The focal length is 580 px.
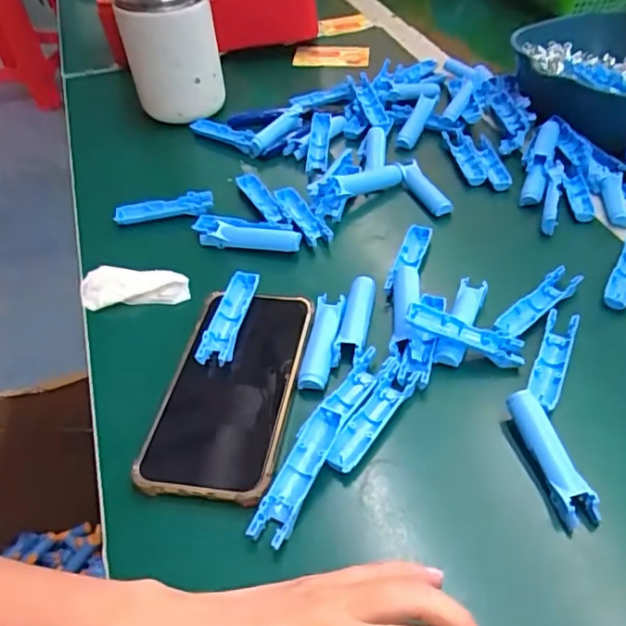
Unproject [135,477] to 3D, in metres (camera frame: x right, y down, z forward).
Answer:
(-0.093, 0.087, 0.309)

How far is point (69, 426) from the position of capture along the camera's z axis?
764 millimetres

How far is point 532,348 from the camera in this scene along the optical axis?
356 millimetres

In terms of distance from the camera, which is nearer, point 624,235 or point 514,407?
point 514,407

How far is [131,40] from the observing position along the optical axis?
0.541 metres

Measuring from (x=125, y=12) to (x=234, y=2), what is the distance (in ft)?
0.618

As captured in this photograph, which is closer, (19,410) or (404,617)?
(404,617)

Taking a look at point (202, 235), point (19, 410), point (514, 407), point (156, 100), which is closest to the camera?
point (514, 407)

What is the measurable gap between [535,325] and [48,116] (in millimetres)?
2544

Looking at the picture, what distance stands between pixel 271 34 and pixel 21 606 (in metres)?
0.679

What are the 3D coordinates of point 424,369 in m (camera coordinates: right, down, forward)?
(0.068, 0.035, 0.348)

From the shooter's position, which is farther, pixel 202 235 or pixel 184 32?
pixel 184 32

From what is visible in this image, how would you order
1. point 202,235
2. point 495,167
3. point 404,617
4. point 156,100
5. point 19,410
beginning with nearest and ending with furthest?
point 404,617 < point 202,235 < point 495,167 < point 156,100 < point 19,410

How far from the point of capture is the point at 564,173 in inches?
19.40

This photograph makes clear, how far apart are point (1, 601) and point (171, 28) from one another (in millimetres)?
458

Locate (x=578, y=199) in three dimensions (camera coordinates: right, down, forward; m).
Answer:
(0.222, -0.095, 0.472)

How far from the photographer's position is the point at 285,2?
69.0 cm

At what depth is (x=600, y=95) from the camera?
50.2cm

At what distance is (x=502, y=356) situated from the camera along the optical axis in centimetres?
34.6

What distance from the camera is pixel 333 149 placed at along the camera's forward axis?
562 mm

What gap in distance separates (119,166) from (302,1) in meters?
0.285

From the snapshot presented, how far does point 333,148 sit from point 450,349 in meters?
0.284

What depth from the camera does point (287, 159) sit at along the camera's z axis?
55.3cm
